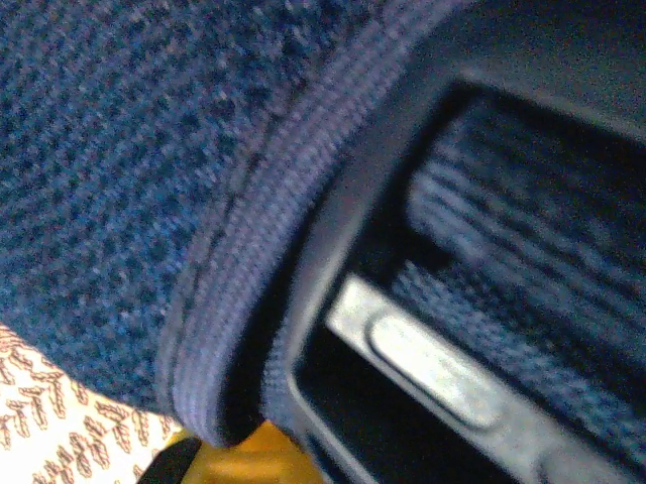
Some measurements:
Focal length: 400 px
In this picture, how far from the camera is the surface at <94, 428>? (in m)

0.10

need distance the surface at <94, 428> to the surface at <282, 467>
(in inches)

3

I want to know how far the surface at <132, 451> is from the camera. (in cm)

10

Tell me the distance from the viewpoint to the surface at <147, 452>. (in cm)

9

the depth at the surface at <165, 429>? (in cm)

10

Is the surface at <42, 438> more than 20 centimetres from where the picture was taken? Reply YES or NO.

NO.

